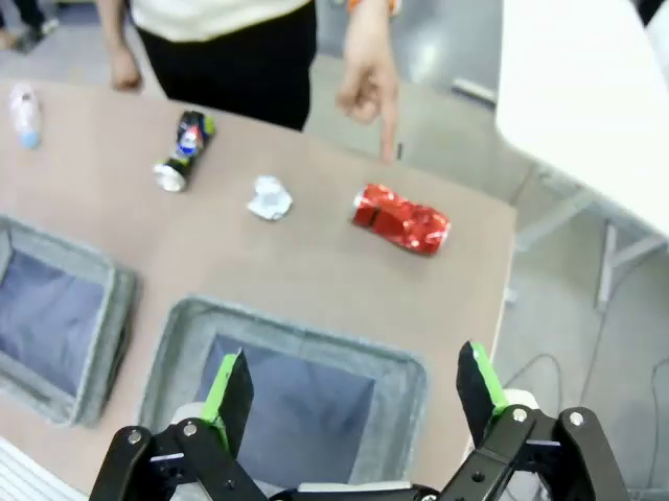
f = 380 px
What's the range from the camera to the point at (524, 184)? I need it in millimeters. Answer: 1608 millimeters.
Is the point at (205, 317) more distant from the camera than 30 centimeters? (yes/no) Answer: Yes.
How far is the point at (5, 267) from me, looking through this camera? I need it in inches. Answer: 17.1 inches.
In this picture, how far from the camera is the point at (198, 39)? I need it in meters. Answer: 0.527 meters.
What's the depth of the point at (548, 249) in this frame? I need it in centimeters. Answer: 155.1 centimeters.
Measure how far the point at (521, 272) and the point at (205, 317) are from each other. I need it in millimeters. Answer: 1432 millimeters.
